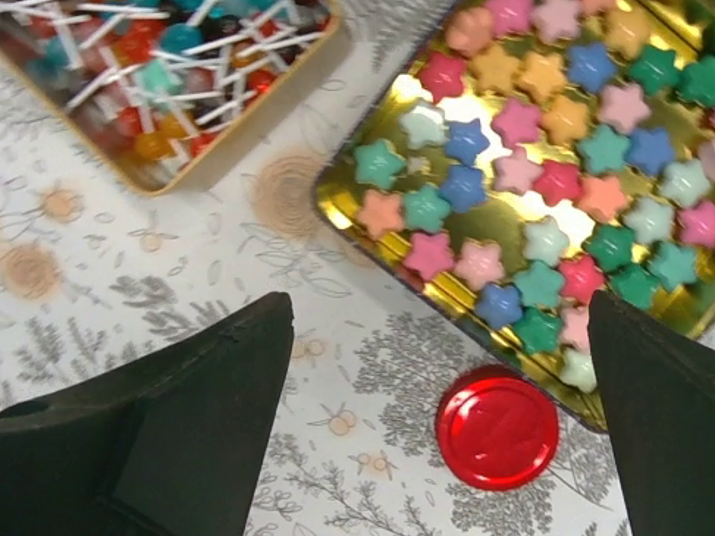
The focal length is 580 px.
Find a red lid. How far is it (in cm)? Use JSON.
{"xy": [496, 428], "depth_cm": 29.1}
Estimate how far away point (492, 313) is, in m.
0.281
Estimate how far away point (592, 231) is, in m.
0.282
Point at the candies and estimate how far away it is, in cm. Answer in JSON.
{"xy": [137, 21], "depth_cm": 25.9}
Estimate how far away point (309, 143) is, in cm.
28.4
